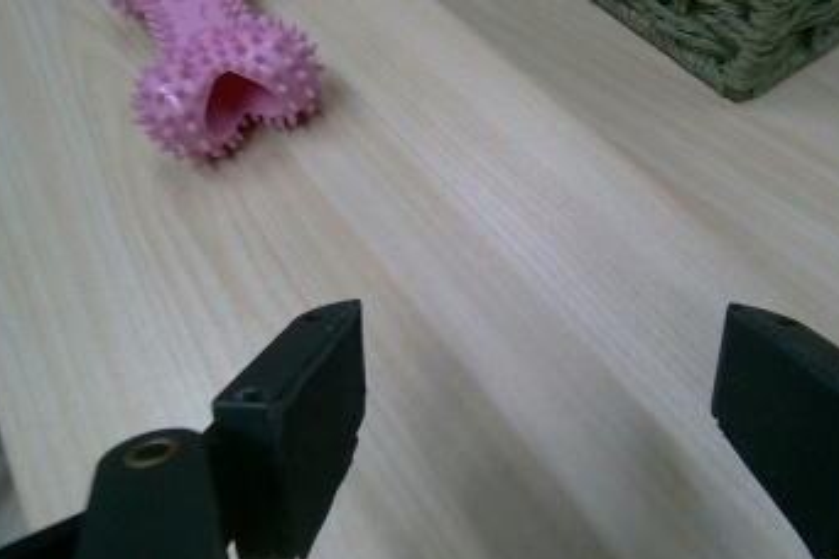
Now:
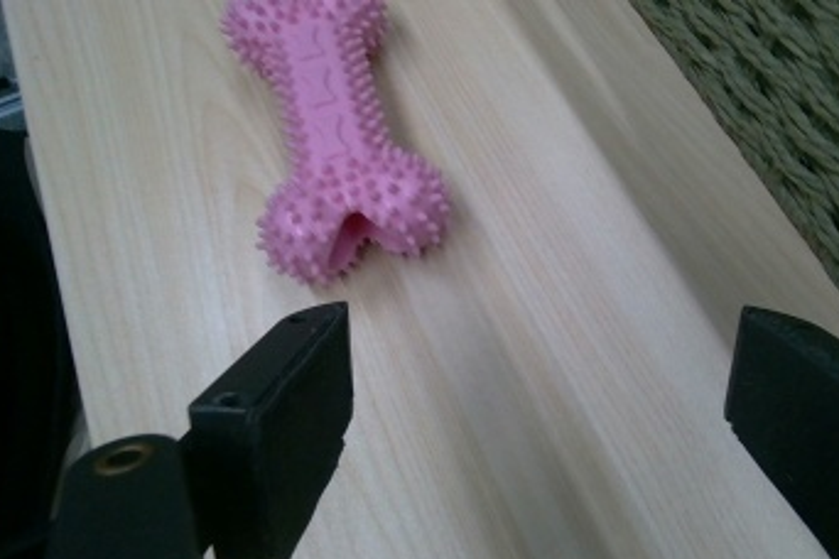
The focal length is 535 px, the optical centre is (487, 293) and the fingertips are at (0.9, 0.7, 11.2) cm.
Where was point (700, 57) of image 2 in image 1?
out of view
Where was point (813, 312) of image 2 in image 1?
[675, 97]
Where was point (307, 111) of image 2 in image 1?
[172, 6]
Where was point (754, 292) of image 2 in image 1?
[627, 98]
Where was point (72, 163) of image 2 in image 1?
out of view
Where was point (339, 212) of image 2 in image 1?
[208, 68]
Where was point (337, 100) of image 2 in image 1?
out of view
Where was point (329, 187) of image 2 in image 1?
[197, 53]
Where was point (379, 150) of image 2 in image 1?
[238, 16]
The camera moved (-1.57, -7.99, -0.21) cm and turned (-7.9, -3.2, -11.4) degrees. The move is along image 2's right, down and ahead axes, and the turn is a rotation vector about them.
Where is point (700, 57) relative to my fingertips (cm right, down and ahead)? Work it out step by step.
Same point in image 1: out of view, so can't triangulate
Depth by eye: about 18.3 cm
Right of the camera = (x - centre x) * depth / focal length = (700 - 487) * 18.3 / 535 = 7.3 cm
Down from the camera = (y - centre y) * depth / focal length = (57 - 293) * 18.3 / 535 = -8.1 cm
From the fingertips = (right, down, depth) - fingertips = (7.3, -8.1, 18.3) - (0.9, 0.7, 11.2) = (6.4, -8.8, 7.1) cm
If I closed now, would that point be between the fingertips? no
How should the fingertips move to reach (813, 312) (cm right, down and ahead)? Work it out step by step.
Same point in image 1: (675, 97)
Lens distortion: small
Without the rotation = (675, 97) rotated by (7.9, 3.2, 11.4) degrees = (768, 52)
Parallax in y = 52 - 312 = -260 px
Pixels from centre = 52 - 293 = -241 px
Depth = (focal length * move down - pixels from centre * move ahead) / parallax = (535 * (-7.99) - (-241) * (-0.21)) / (-260) = (-4274.65 - 50.61) / (-260) = -4325.26 / (-260) = 16.6 cm
Right of the camera = (x - centre x) * depth / focal length = (813 - 487) * 16.6 / 535 = 10.1 cm
Down from the camera = (y - centre y) * depth / focal length = (312 - 293) * 16.6 / 535 = 0.6 cm
From the fingertips = (right, down, depth) - fingertips = (10.1, 0.6, 16.6) - (0.9, 0.7, 11.2) = (9.2, -0.1, 5.4) cm
If I closed now, would that point be between the fingertips? no
